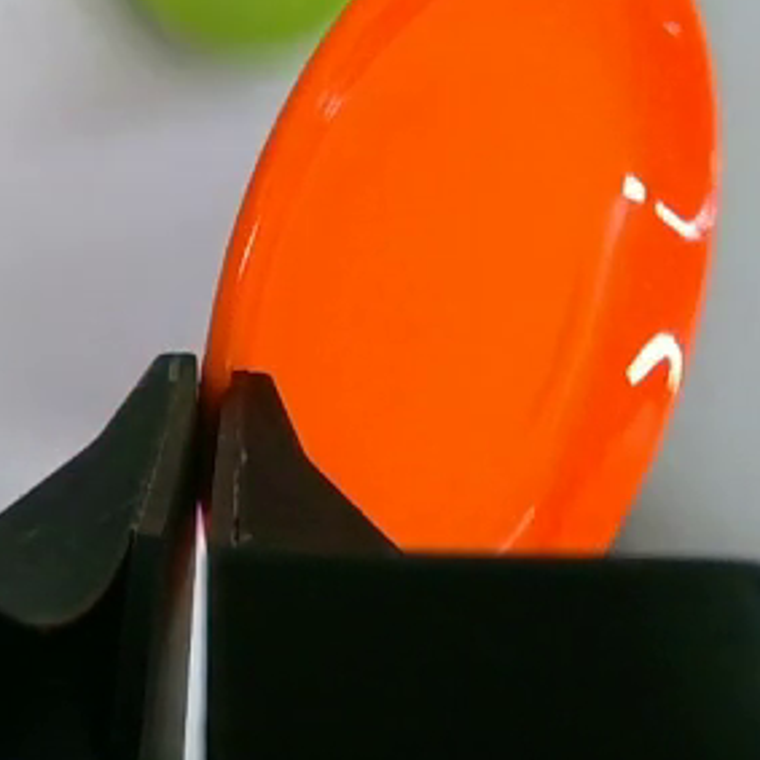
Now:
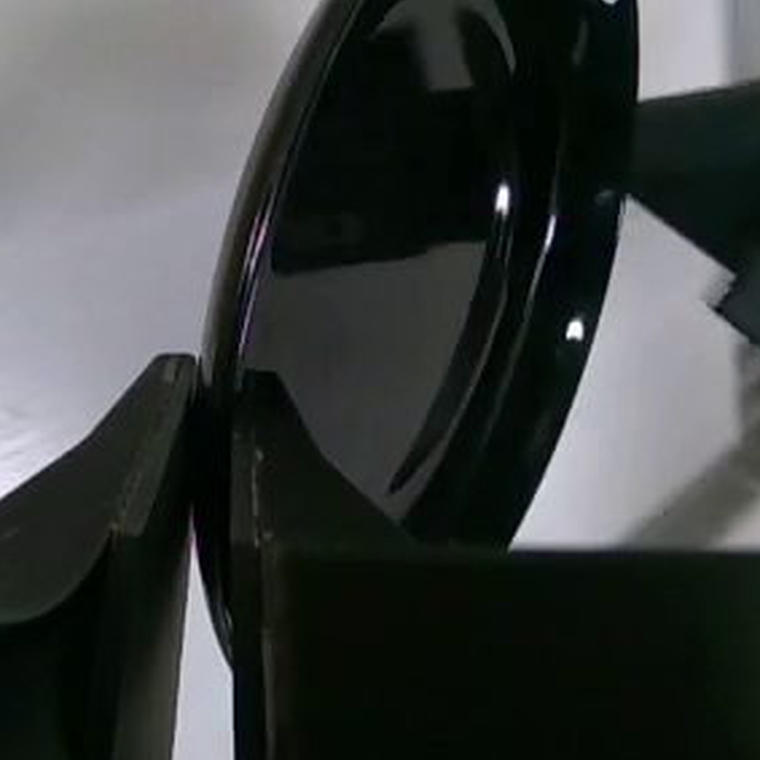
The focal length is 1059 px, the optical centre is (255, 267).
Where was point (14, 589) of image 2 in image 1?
on the gripper
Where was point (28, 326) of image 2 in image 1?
out of view
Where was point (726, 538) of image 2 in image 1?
hidden
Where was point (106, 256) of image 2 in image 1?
out of view
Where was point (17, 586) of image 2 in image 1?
on the gripper
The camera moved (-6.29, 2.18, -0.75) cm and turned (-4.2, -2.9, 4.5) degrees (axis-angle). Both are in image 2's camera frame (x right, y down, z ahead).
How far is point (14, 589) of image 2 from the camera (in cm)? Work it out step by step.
Match in image 1: it moves with the camera, so can't triangulate
Depth: about 7.0 cm
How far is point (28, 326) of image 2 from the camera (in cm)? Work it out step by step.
Match in image 1: out of view, so can't triangulate
Depth: about 30.0 cm
